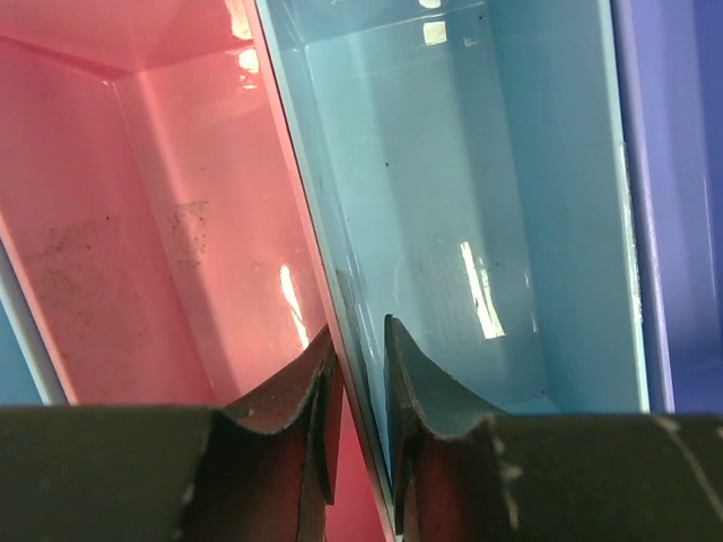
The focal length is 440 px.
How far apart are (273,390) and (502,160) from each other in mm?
156

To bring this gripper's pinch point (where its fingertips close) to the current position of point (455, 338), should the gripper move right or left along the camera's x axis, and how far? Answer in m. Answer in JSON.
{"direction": "right", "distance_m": 0.044}

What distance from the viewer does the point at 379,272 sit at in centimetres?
20.6

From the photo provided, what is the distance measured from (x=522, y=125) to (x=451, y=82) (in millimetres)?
36

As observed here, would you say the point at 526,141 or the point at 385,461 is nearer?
the point at 385,461

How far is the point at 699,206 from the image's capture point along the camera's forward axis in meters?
0.207

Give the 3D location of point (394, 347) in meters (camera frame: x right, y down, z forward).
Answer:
(0.007, 0.019, 0.113)

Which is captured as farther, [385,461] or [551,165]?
[551,165]

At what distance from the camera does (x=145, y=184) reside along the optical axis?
7.80 inches

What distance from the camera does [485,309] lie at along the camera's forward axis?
21.3 cm

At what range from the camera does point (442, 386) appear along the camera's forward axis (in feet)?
0.288

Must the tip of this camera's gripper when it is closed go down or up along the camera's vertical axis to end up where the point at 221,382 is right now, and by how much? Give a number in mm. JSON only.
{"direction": "down", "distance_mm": 35}

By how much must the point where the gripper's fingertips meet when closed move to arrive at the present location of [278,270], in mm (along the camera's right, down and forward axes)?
(-40, -20, 58)

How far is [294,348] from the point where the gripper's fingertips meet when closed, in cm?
7.4

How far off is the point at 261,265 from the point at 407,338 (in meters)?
0.107

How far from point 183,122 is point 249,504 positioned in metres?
0.190

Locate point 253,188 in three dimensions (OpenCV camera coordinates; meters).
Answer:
(-0.052, -0.038, 0.200)

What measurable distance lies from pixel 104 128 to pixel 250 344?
11.3 centimetres

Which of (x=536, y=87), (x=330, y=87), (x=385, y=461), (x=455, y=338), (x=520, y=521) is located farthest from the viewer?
(x=455, y=338)

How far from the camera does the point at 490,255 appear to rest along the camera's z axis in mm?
209

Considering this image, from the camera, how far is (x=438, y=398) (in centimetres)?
8.2

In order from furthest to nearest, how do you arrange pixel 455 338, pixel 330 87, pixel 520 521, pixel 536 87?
pixel 455 338
pixel 330 87
pixel 536 87
pixel 520 521

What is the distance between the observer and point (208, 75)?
19.0cm

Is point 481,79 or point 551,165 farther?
point 481,79

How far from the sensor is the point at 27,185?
14.4 cm

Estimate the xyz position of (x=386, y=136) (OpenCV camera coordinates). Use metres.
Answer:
(0.008, -0.061, 0.198)

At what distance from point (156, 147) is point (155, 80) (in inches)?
1.12
